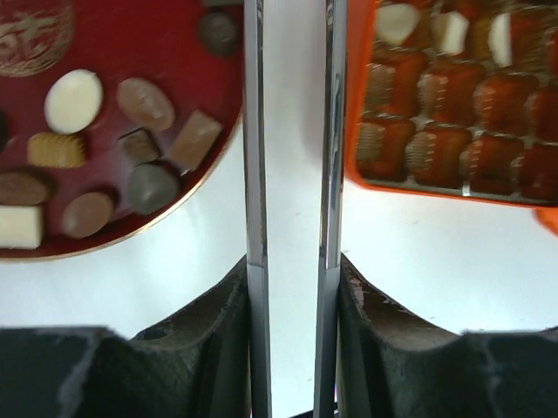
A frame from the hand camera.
Q: Determine whether the round dark-red plate seen at (x=186, y=52) is located at a distance greater than 0.12 meters from the camera. Answer in JSON.
A: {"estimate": true}
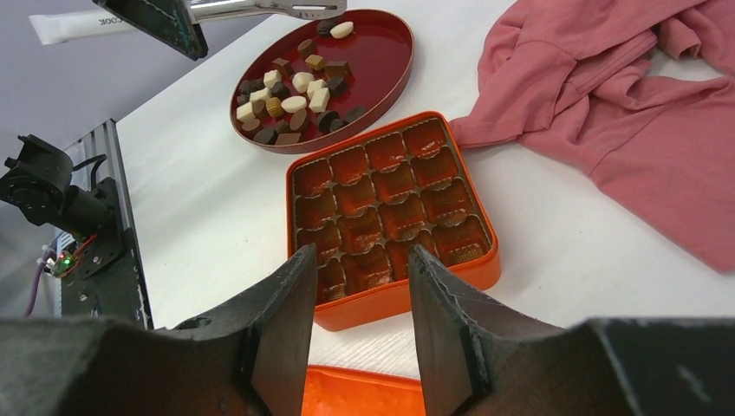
Q: Determine whether the orange gridded tin seen at (x=390, y=199) is located at a distance greater than 0.68 meters from the camera. Answer in JSON.
A: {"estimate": false}
